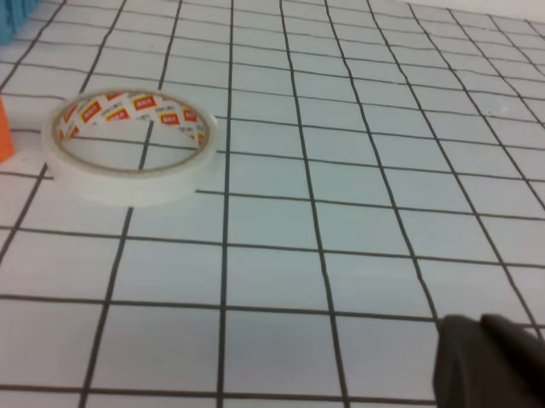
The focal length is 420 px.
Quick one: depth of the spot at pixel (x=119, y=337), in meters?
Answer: 0.245m
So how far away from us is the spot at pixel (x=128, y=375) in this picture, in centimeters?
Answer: 23.0cm
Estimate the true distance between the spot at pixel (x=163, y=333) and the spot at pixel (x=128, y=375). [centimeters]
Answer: 3.0cm
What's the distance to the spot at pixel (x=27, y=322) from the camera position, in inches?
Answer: 9.4in
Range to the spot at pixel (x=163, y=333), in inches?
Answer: 9.9in
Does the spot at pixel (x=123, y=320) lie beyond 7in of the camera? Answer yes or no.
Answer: yes
